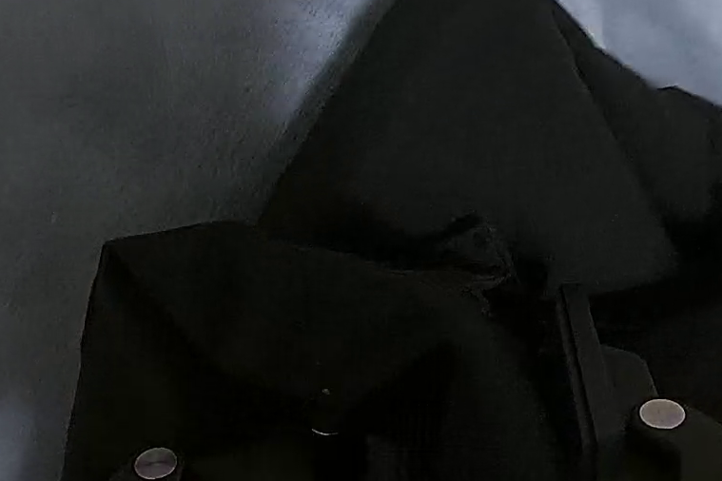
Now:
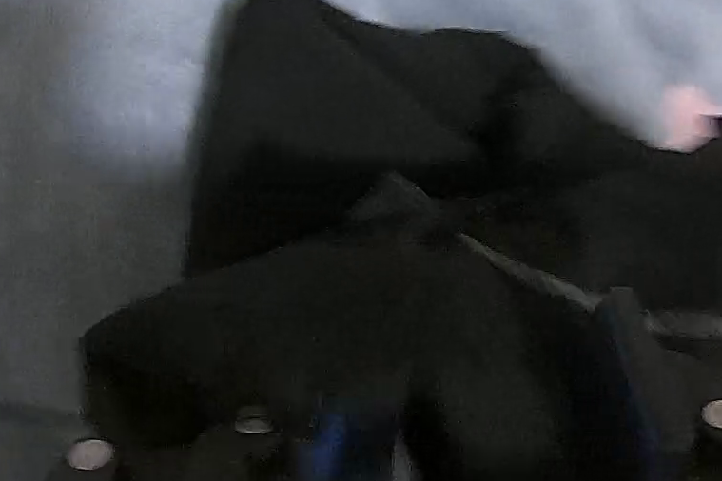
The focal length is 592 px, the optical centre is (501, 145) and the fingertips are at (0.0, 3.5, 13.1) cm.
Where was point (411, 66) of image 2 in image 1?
[632, 116]
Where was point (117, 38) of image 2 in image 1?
out of view
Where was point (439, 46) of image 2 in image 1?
[671, 105]
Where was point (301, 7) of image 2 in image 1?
out of view
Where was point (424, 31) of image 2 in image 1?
[654, 81]
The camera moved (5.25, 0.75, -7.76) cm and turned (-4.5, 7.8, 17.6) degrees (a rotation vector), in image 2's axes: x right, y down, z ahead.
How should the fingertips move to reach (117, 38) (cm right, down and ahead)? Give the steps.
Match in image 1: out of view, so can't triangulate
Depth ≈ 17.9 cm
Right of the camera ≈ -13.9 cm
Down from the camera ≈ -3.9 cm
Offset = (right, down, depth) − fingertips = (-13.9, -3.9, 17.9) − (0.0, 3.5, 13.1) = (-13.9, -7.4, 4.8) cm
Would closing now pinch that exact spot? no
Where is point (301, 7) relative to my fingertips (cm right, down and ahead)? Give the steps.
Match in image 1: out of view, so can't triangulate
Depth ≈ 23.0 cm
Right of the camera ≈ -8.3 cm
Down from the camera ≈ -5.7 cm
Offset = (right, down, depth) − fingertips = (-8.3, -5.7, 23.0) − (0.0, 3.5, 13.1) = (-8.3, -9.2, 9.9) cm
Would closing now pinch that exact spot? no
